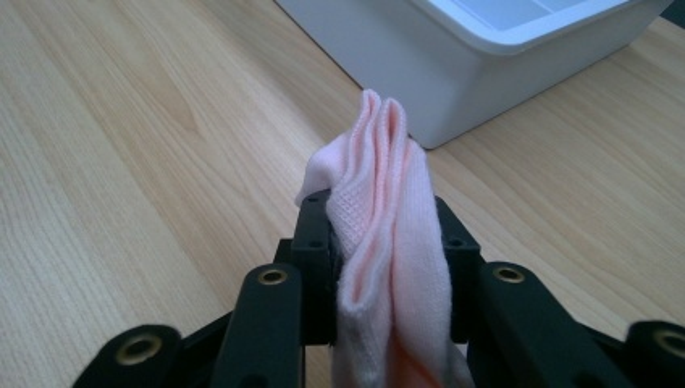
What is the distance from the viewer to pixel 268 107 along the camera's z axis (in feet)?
0.696

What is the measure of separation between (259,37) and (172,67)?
64 millimetres

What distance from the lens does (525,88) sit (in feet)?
0.740

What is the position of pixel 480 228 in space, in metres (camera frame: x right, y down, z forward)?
(0.074, 0.019, 0.188)

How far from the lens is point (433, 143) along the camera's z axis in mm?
204

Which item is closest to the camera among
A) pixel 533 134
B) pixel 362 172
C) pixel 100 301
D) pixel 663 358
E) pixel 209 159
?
pixel 663 358

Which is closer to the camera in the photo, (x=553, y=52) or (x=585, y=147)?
(x=553, y=52)

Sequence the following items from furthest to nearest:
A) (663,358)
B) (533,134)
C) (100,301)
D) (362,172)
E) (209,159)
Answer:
(533,134) > (209,159) > (100,301) > (362,172) > (663,358)

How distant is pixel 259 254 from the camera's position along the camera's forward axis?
16.1cm

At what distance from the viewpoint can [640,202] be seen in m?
0.217

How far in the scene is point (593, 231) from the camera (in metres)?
0.199

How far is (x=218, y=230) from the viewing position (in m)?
0.164

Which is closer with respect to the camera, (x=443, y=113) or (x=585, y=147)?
(x=443, y=113)

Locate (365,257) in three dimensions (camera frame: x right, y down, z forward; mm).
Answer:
(5, 14, 77)

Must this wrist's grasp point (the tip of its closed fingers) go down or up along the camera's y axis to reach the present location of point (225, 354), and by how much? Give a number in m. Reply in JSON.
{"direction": "down", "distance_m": 0.017}

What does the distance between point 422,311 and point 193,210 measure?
13.1 centimetres

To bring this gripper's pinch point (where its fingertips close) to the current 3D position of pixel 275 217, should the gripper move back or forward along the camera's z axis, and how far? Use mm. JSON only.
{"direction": "forward", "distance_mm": 60}

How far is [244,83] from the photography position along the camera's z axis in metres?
0.220

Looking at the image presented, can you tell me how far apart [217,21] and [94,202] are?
15.8 centimetres

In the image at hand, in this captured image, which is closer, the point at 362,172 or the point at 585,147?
the point at 362,172

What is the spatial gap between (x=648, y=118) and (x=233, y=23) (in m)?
0.322

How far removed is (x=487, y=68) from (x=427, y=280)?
0.415 ft

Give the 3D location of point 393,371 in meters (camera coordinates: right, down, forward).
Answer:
(0.011, 0.038, 0.074)

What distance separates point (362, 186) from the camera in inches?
3.43

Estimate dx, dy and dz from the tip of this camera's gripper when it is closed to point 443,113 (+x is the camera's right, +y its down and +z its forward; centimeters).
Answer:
(4.5, -4.9, 7.4)

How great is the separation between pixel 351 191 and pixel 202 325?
0.096m

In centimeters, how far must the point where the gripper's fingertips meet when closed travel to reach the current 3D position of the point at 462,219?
9.6
